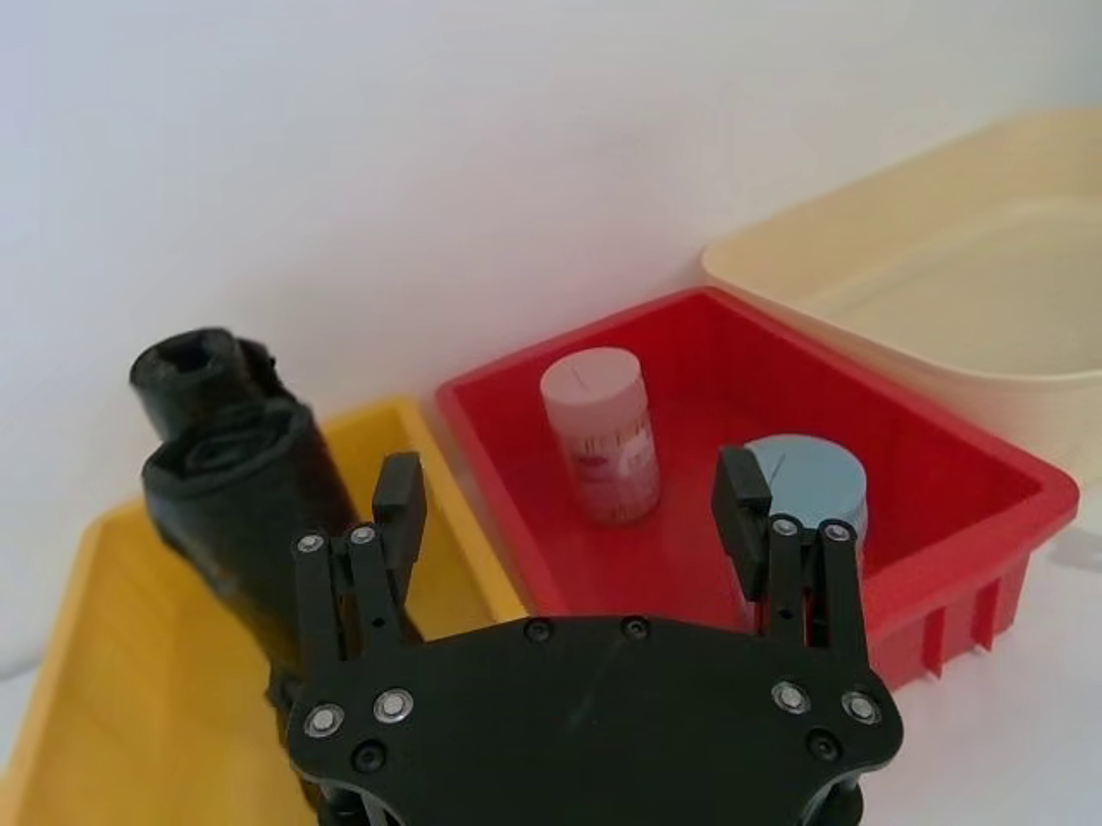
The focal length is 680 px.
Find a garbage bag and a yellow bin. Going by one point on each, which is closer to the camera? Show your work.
Garbage bag: at (241, 517), depth ~ 17.5 cm
Yellow bin: at (105, 584), depth ~ 33.1 cm
Comparison: 17.5 < 33.1
Closer to the camera: garbage bag
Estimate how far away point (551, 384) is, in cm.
34.3
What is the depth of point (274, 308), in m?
0.350
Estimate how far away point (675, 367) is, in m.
0.440
